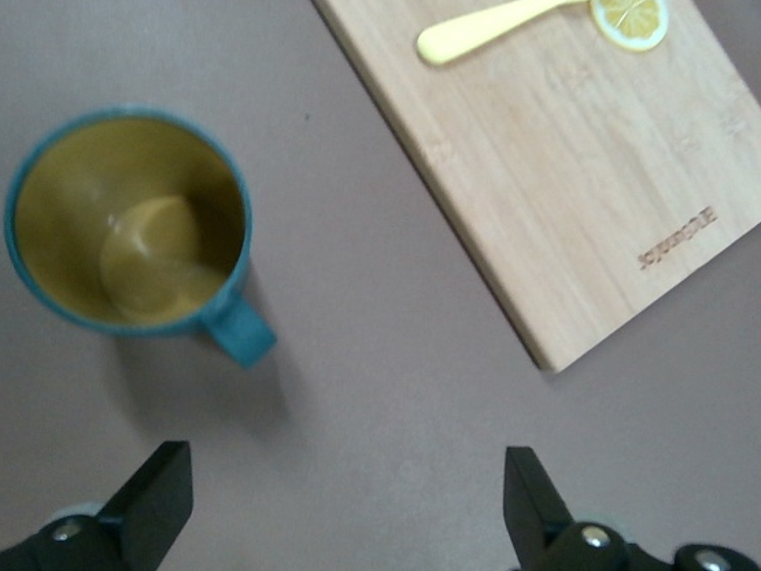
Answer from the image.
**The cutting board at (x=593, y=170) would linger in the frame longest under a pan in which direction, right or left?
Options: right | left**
right

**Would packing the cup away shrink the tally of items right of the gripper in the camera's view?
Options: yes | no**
no

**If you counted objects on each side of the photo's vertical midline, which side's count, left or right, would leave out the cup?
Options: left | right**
right

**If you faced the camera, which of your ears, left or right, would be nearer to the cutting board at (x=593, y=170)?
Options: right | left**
left

